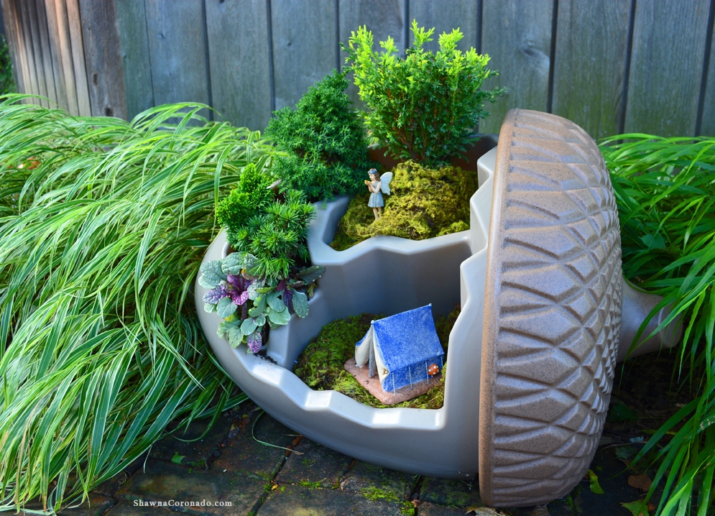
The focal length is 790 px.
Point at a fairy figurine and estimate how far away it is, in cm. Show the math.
Location: (378, 190)
Edge pixels: (376, 169), (376, 220)
Size in pixels = 220 - 169 = 51 px
Real size ≈ 6.9 cm
Depth = focal length × real size / size in pixels = 790 × 6.9 / 51 = 106.9 cm
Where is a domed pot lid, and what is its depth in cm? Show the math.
Location: (547, 310)
Edge pixels: (536, 503), (559, 118)
Size in pixels = √((559 - 536)² + (503 - 118)²) = 386 px
Real size ≈ 41.1 cm
Depth = focal length × real size / size in pixels = 790 × 41.1 / 386 = 84.1 cm
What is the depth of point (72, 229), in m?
1.146
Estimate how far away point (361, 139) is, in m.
1.131
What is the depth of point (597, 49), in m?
1.357
